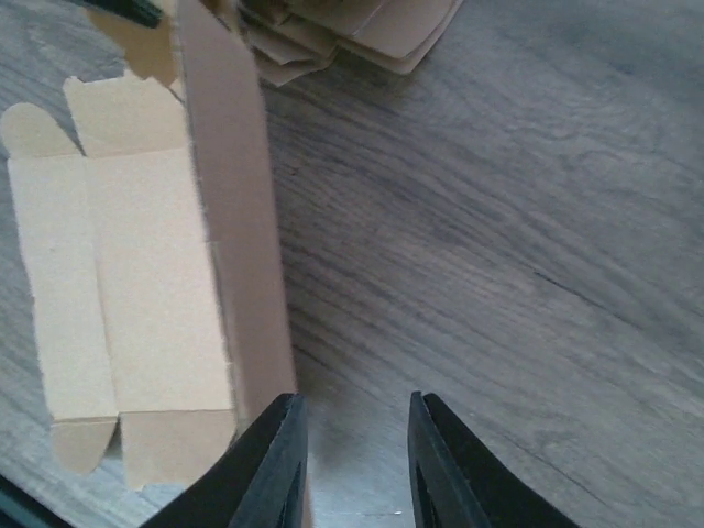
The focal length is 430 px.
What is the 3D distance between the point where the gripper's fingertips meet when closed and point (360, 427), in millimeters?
196

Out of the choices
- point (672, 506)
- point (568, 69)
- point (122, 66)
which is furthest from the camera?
point (122, 66)

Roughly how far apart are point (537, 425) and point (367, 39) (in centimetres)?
27.5

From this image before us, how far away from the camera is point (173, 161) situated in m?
0.273

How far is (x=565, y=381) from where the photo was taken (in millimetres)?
271

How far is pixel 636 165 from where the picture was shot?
11.26 inches

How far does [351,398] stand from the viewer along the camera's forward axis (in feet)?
0.920

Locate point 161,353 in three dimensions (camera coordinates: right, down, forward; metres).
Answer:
(-0.124, 0.059, 0.279)

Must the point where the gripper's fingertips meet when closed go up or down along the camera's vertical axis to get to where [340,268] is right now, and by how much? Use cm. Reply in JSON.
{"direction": "up", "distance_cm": 3.1}

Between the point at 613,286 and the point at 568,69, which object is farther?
the point at 568,69

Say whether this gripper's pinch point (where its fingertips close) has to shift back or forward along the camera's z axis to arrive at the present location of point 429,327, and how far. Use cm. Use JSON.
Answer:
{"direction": "forward", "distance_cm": 18.7}

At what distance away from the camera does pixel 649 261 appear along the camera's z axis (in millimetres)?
277

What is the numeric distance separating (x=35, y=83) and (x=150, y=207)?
163mm

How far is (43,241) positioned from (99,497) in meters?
0.176

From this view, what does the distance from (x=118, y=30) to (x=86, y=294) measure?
0.206 meters

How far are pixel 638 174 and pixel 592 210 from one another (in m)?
0.040

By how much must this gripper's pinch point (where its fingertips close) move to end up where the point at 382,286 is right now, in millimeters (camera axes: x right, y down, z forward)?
(20, -19, 193)

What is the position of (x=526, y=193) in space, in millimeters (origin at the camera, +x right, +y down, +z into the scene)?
(119, -48, 289)

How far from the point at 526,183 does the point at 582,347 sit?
0.372 ft

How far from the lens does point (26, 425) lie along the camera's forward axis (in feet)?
0.966

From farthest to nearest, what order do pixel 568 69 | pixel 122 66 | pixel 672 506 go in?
1. pixel 122 66
2. pixel 568 69
3. pixel 672 506

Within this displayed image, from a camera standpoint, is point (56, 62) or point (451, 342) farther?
point (56, 62)

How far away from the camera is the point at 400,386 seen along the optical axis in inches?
10.98

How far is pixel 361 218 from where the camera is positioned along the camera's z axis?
296mm

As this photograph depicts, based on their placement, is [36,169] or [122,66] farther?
[122,66]

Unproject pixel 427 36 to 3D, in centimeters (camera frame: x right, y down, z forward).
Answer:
(5.4, -15.8, 29.6)

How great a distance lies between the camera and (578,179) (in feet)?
0.945
